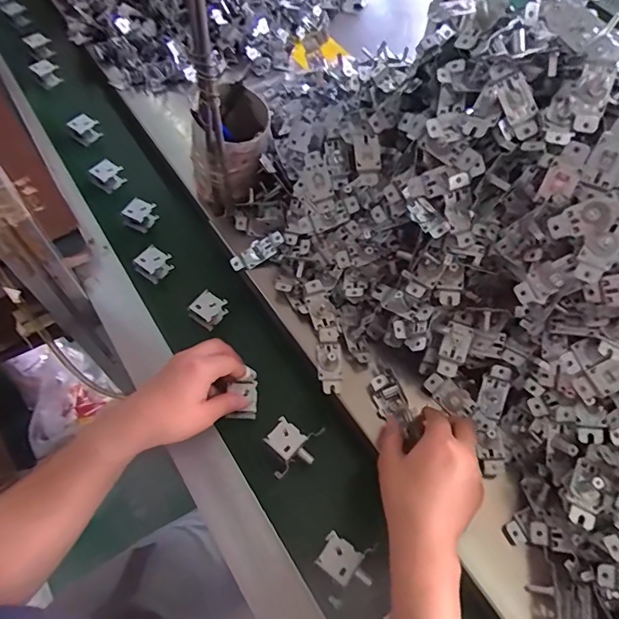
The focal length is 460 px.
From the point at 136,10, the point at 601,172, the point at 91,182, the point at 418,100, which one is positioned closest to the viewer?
the point at 601,172

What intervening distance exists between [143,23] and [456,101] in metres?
0.556

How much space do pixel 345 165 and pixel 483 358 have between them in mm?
245

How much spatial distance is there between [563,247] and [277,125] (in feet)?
1.153

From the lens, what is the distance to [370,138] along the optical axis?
1.502 feet

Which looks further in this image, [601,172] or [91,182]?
[91,182]

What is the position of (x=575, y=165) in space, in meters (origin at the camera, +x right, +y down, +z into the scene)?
(0.211, -0.114, 0.368)

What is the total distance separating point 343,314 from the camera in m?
0.483

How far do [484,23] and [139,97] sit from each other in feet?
1.661

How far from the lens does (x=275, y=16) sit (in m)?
0.736

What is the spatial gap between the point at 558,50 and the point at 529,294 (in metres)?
0.199

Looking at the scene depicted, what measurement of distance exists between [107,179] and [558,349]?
566 mm

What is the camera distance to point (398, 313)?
0.460m

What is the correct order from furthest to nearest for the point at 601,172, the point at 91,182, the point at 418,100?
1. the point at 91,182
2. the point at 418,100
3. the point at 601,172

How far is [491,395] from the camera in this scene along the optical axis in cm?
44.2

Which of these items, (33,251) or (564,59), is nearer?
(564,59)

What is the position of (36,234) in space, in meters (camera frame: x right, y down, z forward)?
(-0.246, -0.068, 0.418)

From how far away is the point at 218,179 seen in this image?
20.18 inches

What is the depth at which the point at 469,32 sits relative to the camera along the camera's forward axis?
0.401 m

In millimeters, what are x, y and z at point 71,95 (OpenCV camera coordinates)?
(-379, -340, 740)

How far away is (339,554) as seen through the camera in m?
0.394

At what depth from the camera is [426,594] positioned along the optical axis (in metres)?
0.314

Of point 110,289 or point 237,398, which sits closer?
point 237,398
